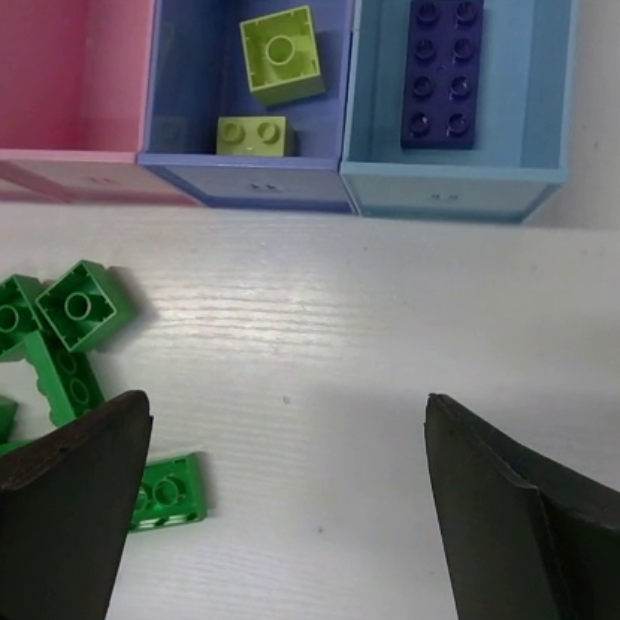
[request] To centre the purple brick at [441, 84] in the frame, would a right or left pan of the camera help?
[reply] right
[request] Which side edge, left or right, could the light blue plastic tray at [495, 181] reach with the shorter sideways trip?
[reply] right
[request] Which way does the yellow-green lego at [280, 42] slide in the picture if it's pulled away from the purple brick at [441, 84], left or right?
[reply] left
